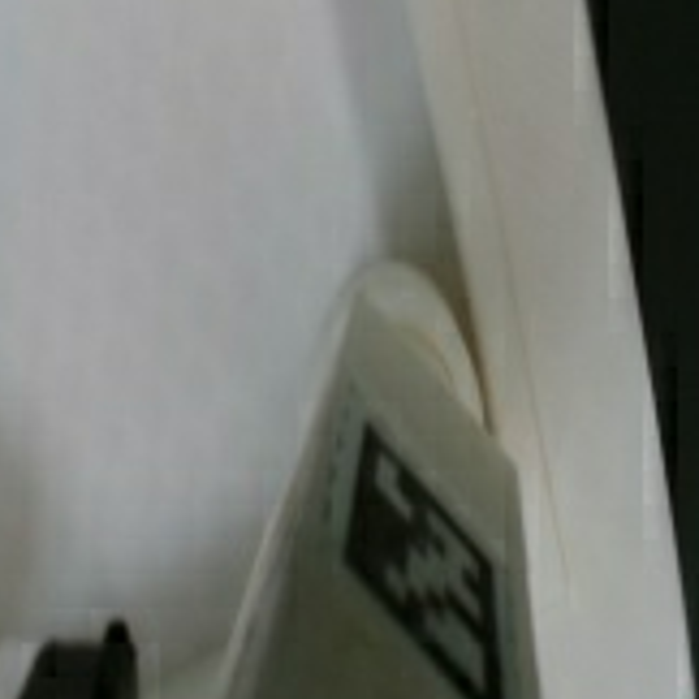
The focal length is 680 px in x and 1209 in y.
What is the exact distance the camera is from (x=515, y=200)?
12.1 cm

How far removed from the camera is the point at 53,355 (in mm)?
154

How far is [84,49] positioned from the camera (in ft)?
0.48

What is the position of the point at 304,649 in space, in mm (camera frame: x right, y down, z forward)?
(-4, 15, 61)

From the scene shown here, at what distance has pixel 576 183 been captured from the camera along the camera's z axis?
0.12 meters

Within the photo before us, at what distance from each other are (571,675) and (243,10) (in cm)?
10.1

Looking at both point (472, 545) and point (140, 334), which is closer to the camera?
point (472, 545)

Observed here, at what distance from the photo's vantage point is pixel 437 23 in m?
0.12

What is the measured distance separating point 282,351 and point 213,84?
0.117 feet

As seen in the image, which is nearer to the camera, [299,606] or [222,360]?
[299,606]

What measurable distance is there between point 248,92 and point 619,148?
80mm

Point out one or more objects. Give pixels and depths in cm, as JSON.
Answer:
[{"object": "tagged leg", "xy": [425, 541], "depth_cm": 8.2}]

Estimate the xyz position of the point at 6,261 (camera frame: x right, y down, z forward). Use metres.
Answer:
(-0.075, -0.011, 0.152)

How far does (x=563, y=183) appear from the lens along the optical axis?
12.0cm

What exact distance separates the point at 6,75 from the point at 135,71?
0.03 m

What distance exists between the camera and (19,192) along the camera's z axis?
151 mm

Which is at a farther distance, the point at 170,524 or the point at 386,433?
the point at 170,524

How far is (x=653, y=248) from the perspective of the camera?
0.15m
